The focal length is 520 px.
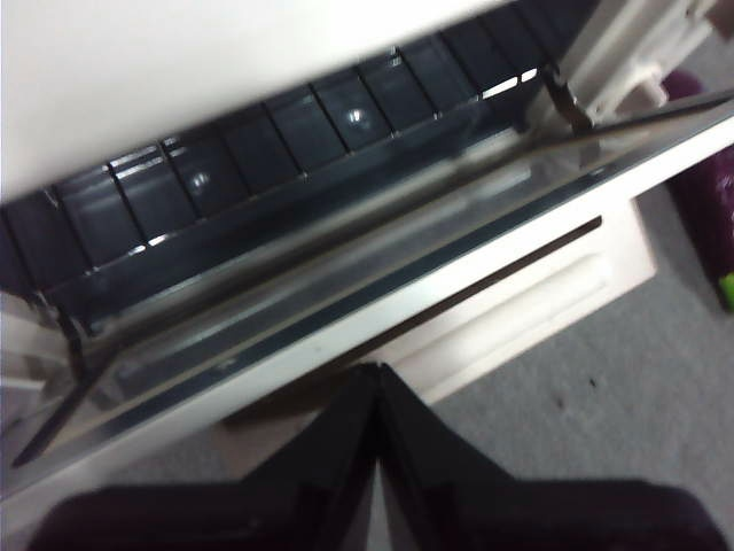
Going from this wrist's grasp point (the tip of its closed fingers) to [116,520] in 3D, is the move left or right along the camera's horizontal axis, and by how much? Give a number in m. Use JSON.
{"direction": "left", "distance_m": 0.027}

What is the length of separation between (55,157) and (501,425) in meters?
0.255

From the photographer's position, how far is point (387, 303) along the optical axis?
13.5cm

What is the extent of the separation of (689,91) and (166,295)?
1.077ft

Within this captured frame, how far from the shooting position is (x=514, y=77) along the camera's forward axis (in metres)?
0.283

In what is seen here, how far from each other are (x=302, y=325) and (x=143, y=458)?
5.0cm

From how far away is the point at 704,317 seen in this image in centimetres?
32.6

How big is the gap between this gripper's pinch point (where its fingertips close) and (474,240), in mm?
53

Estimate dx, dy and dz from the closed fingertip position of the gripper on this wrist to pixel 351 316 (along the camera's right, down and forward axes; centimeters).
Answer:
(-0.7, -1.9, 1.0)

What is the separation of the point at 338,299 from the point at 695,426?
272 millimetres

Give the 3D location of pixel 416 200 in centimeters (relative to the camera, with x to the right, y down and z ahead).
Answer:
(2.2, -4.1, 27.8)

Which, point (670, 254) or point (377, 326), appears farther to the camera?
point (670, 254)

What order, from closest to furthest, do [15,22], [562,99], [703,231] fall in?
[15,22] → [562,99] → [703,231]

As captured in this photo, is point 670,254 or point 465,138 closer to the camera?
point 465,138

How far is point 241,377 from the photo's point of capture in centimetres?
12.8

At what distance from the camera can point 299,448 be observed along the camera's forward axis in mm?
89

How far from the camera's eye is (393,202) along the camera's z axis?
275mm

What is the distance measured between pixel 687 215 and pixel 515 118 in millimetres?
136

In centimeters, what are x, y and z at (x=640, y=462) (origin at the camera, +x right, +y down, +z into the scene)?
(15.2, 10.7, 30.2)

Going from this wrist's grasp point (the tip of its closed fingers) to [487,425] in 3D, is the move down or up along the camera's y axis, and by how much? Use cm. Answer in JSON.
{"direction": "down", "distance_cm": 5.4}

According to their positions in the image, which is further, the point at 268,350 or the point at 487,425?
the point at 487,425

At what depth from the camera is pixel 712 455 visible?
1.008 ft

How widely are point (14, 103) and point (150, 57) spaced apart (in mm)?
30

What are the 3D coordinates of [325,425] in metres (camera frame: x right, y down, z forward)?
(-0.009, 0.028, 0.097)

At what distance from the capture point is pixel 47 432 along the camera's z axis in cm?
16.7

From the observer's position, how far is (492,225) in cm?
15.2

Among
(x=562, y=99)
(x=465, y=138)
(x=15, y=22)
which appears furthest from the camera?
(x=465, y=138)
